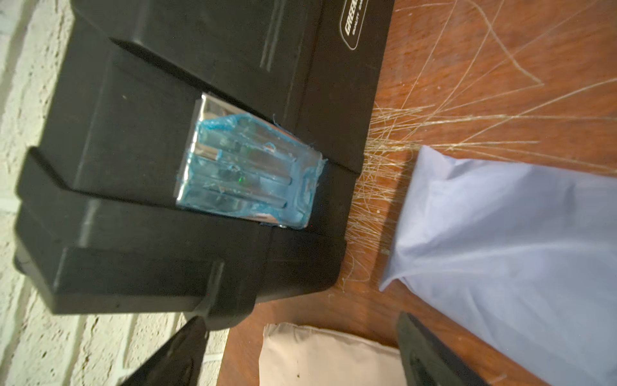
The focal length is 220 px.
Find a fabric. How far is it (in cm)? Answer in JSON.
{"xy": [504, 248], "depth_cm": 11.0}
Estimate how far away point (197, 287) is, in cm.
9.6
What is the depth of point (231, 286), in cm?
10.3
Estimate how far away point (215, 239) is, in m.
0.096
